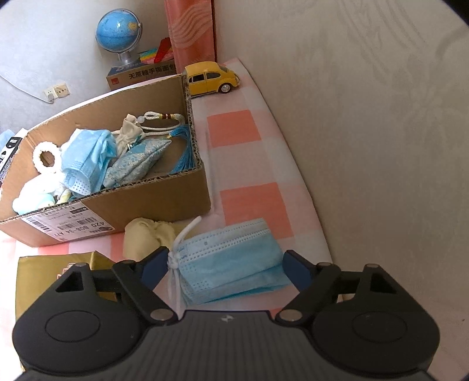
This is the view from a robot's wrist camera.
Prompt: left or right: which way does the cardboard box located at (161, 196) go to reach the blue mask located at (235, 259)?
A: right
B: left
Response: A

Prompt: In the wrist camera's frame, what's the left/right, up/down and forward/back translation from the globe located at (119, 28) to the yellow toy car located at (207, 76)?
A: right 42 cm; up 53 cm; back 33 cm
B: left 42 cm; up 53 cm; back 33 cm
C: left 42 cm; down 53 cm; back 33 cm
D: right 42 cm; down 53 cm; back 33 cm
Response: D

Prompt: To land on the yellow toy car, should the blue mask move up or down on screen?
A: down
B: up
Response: B

